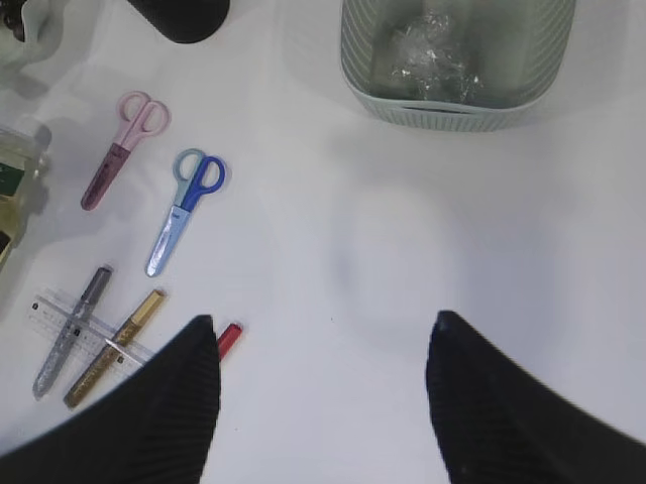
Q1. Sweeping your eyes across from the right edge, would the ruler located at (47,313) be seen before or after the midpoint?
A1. After.

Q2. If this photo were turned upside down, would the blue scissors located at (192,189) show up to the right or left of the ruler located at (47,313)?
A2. Left.

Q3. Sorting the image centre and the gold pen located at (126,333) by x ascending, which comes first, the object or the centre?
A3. The object.

